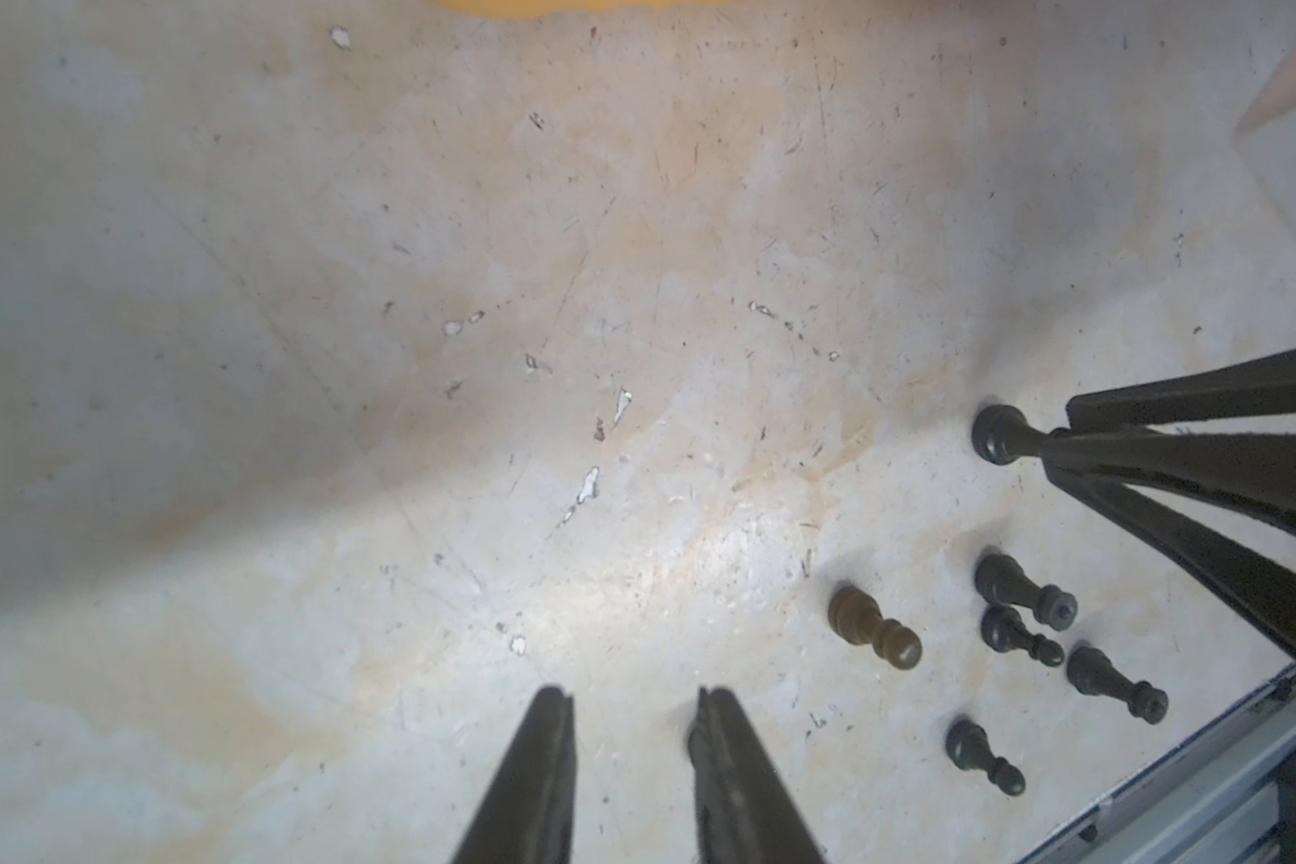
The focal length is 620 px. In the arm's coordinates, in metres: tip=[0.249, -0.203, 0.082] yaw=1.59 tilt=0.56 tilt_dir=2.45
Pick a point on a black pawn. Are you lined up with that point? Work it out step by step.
Black pawn: pixel (970, 751)
Spot straight below the gripper: (510, 544)
Error right in the image ~ 0.157 m
Error up in the image ~ -0.088 m
Image right, in the arm's axes = (cos(yaw), sin(yaw)) = (cos(1.59), sin(1.59)) = (-0.019, 1.000)
Image up, in the arm's axes = (-sin(yaw), cos(yaw)) = (-1.000, -0.019)
Move = error right * image right + error up * image up = 0.157 * (-0.019, 1.000) + (-0.088) * (-1.000, -0.019) = (0.085, 0.159) m
Goal = tip + move = (0.249, -0.203) + (0.085, 0.159) = (0.334, -0.044) m
Distance to move = sqrt(0.085**2 + 0.159**2) = 0.180 m
Lined up (within 0.02 m)? 0.180 >= 0.02, so no
